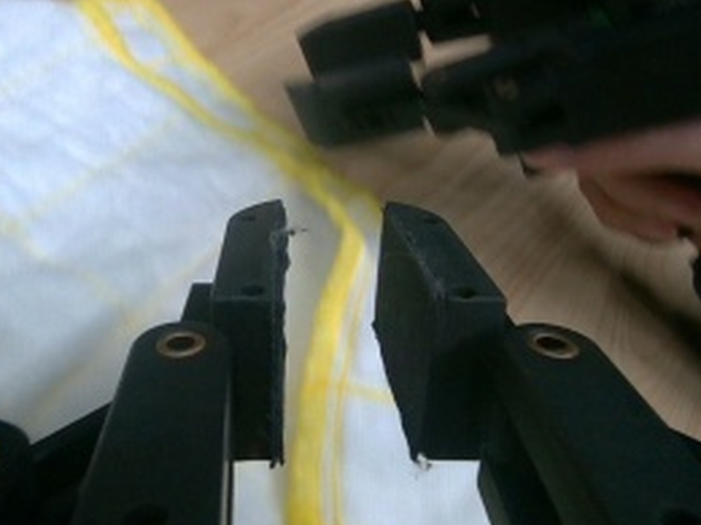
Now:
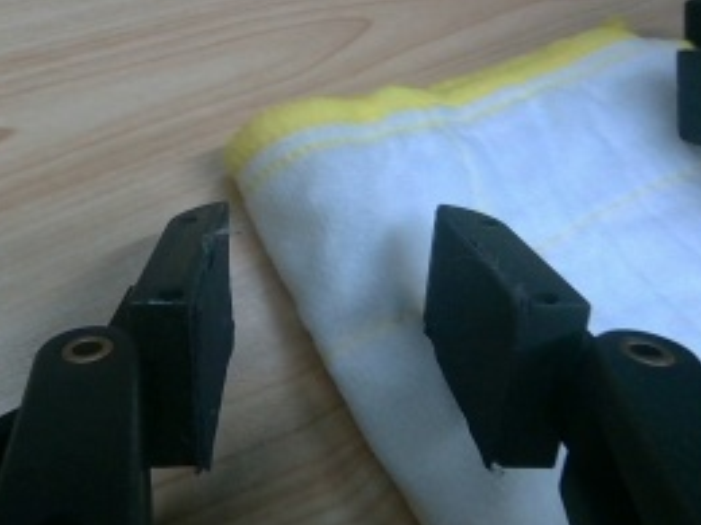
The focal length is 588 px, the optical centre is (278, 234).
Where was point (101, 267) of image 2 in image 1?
out of view
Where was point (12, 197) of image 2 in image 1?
out of view
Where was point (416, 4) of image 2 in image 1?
out of view
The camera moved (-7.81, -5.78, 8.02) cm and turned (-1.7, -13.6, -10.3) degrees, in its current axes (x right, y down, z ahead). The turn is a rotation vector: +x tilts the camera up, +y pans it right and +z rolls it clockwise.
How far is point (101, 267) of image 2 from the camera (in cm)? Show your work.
In image 1: out of view, so can't triangulate
Estimated depth ~ 10.9 cm
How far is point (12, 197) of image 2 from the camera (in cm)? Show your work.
In image 1: out of view, so can't triangulate
Estimated depth ~ 11.3 cm
